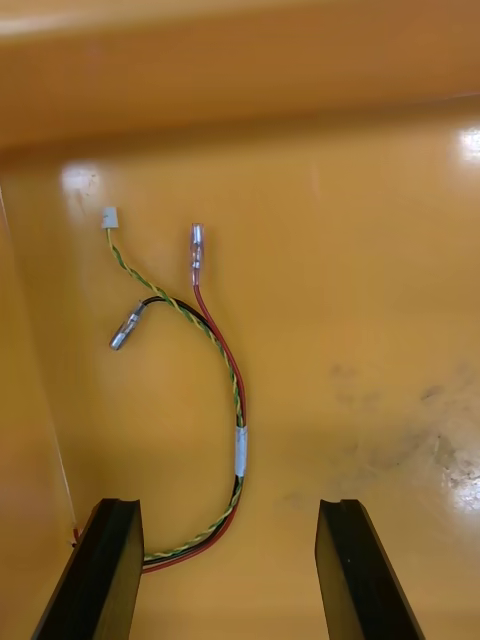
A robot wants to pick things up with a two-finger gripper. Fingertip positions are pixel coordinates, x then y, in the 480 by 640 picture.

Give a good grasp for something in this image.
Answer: [[168, 296], [236, 284]]

